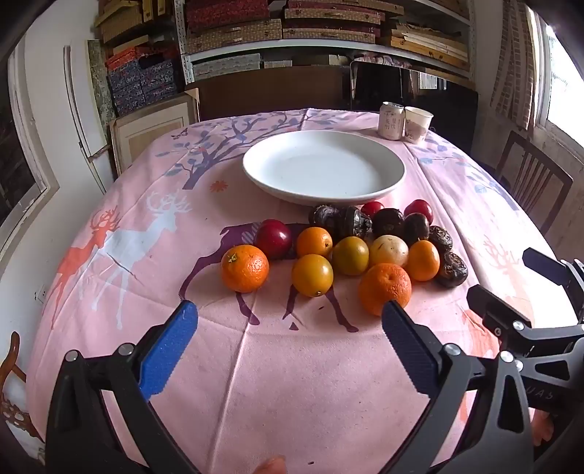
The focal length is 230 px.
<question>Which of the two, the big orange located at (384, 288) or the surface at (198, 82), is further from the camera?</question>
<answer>the surface at (198, 82)</answer>
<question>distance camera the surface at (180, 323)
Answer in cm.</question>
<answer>about 8.9cm</answer>
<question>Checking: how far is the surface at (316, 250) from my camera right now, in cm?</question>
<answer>about 20.8cm</answer>
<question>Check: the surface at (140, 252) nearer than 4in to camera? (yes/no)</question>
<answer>no</answer>
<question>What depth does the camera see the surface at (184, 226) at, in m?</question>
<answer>about 0.283m</answer>
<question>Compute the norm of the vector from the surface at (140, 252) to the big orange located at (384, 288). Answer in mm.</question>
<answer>about 284mm</answer>
